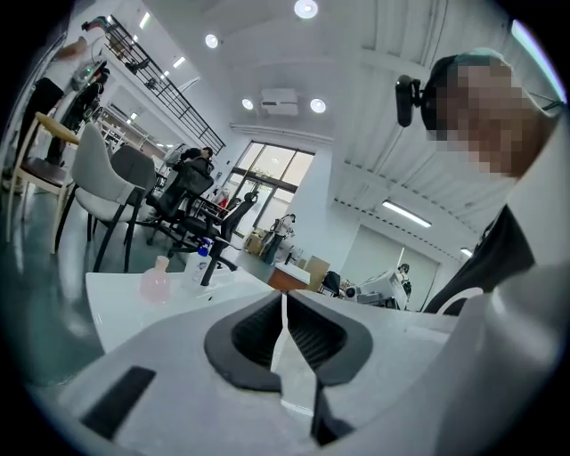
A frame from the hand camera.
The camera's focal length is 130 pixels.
- I need the actual distance from the spot at [245, 238] to the spot at [282, 344], not the on-screen one.
A) 32.8 feet
B) 145.5 feet
C) 15.6 feet
D) 69.1 feet
- C)
- Tell me how far into the scene the spot at [282, 253] sits, measured from the camera.
A) 7.3 feet
B) 4.1 feet
C) 12.9 feet
D) 22.7 feet
- C)
- Of the spot at [326, 236] and the spot at [220, 131], which one is farther from the camera?
A) the spot at [220, 131]
B) the spot at [326, 236]
- A)
- Camera-to-spot at [278, 129] range?
A) 16.3 feet
B) 3.4 feet
C) 5.7 feet
D) 9.7 feet
- A)
- I want to know how far the spot at [282, 344] is from the camera.
A) 0.8 feet
B) 1.1 feet
C) 0.5 feet
- B)
- How much farther from the viewer is the spot at [245, 238] than the spot at [339, 281]?
A) 4.5 feet
B) 7.6 feet
- A)
- Calculate the distance from the spot at [326, 236] to the spot at [339, 281].
A) 4.7 feet
B) 9.7 feet
C) 2.3 feet
D) 19.8 feet
- A)
